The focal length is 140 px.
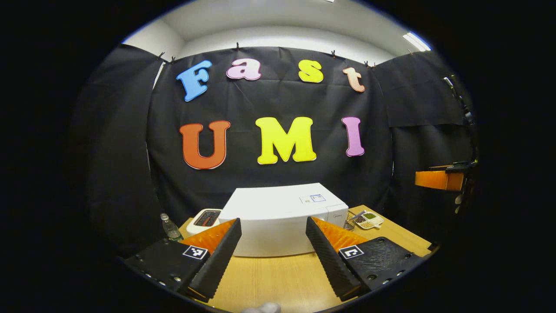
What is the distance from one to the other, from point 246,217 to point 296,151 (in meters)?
0.536

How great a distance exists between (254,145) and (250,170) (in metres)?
0.155

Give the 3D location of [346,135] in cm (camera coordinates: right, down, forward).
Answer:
(44.6, -16.5, 80.1)

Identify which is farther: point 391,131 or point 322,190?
point 391,131

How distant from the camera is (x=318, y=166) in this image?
2.617ft

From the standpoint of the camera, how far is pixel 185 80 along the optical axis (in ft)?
1.997

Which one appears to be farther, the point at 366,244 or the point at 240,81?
the point at 240,81

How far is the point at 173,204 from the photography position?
644 millimetres

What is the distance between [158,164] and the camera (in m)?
0.583

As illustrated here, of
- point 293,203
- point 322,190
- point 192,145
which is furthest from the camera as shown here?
point 192,145

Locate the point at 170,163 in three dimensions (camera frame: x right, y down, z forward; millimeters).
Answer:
(-595, 32, 615)

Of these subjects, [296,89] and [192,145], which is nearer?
[192,145]

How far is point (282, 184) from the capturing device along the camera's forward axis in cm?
78.4

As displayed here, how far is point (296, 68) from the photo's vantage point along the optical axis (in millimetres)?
736

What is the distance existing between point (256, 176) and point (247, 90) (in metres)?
0.569

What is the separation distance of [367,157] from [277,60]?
0.974m

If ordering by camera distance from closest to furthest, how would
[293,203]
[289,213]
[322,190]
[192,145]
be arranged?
[289,213] → [293,203] → [322,190] → [192,145]

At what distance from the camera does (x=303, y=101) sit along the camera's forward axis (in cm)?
77.2

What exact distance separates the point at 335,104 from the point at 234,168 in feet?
2.519

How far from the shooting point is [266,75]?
28.19 inches

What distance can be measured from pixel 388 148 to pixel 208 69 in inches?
56.98

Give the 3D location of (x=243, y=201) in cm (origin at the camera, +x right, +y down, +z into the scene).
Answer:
(-11.4, 16.6, 45.0)

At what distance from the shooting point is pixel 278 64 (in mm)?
714
